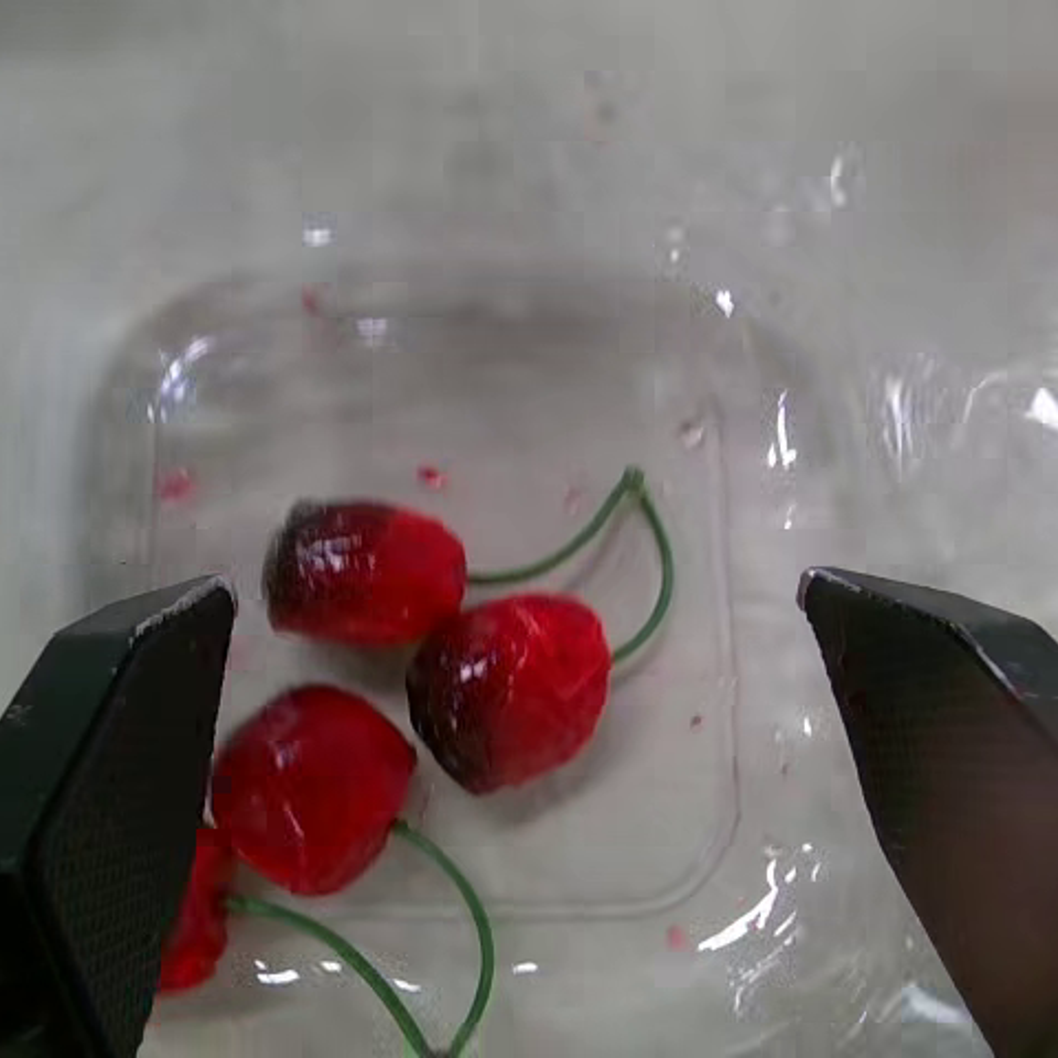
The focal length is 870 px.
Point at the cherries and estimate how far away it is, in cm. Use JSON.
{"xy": [497, 684], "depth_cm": 13.0}
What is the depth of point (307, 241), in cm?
15.7
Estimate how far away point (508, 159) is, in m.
0.160
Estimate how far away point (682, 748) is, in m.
0.143
